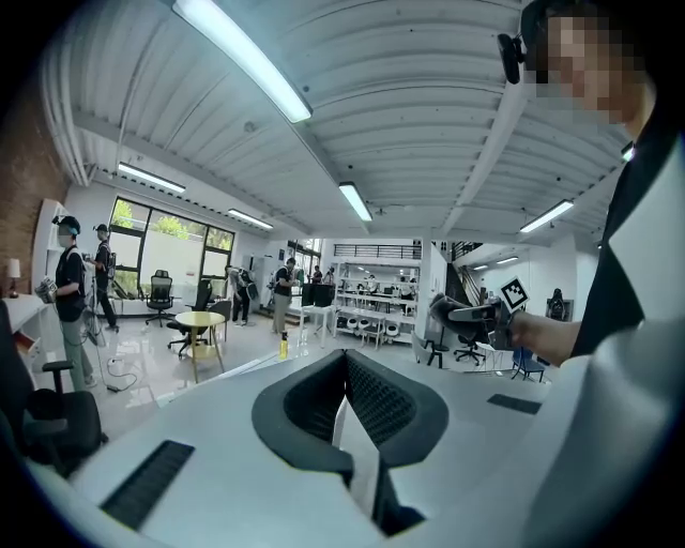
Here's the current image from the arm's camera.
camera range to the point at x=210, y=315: 1.79m
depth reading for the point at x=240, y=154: 1.81m
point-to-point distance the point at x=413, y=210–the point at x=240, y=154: 3.43m
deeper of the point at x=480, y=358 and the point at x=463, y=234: The point at x=463, y=234
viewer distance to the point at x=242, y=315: 3.92m
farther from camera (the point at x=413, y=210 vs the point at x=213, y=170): The point at x=413, y=210
